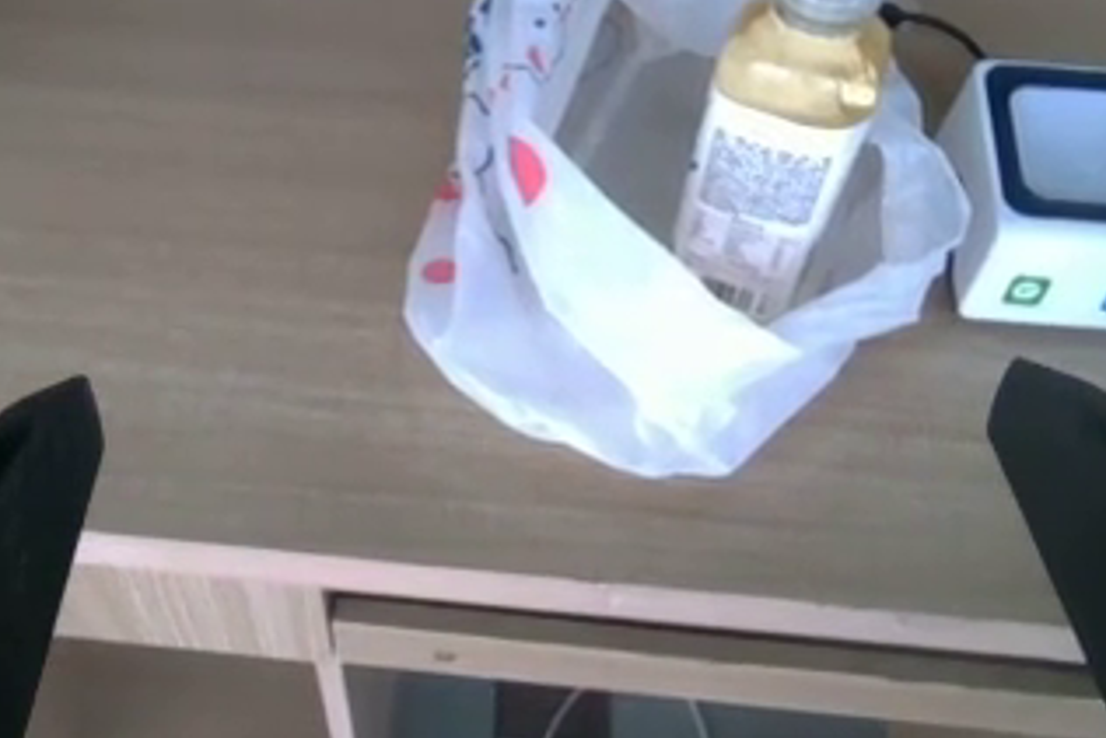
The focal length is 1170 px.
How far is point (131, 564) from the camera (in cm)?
47.5
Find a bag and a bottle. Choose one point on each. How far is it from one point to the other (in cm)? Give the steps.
Bag: at (561, 316), depth ≈ 45.8 cm
Bottle: at (803, 64), depth ≈ 41.6 cm
Difference in the image plane ≈ 11.8 cm
Depth difference = 45.8 − 41.6 = 4.2 cm
Straight-line distance = √(difference in the image plane² + depth difference²) = √(11.8² + 4.2²) = 12.5 cm
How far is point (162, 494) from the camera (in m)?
0.470
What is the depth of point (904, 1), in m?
0.664
